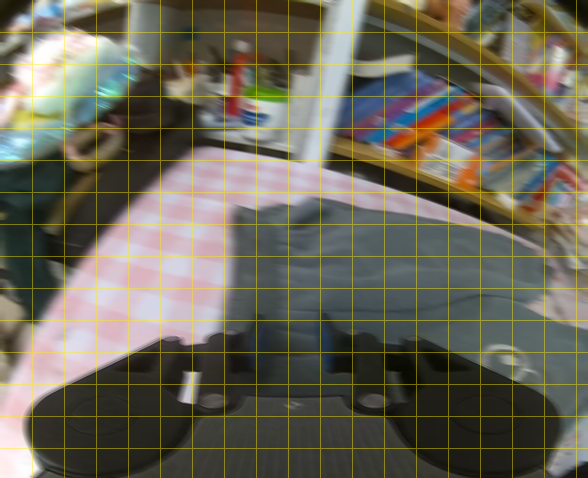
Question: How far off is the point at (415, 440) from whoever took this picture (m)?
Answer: 0.045 metres.

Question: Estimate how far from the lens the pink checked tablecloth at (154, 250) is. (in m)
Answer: 0.233 metres.

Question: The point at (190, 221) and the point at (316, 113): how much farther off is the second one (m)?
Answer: 0.106 metres.

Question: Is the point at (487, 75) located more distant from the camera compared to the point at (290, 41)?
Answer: No.

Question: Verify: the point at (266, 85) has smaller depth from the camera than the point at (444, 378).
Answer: No.

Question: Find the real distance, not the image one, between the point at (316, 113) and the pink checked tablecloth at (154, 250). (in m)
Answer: 0.304 metres.

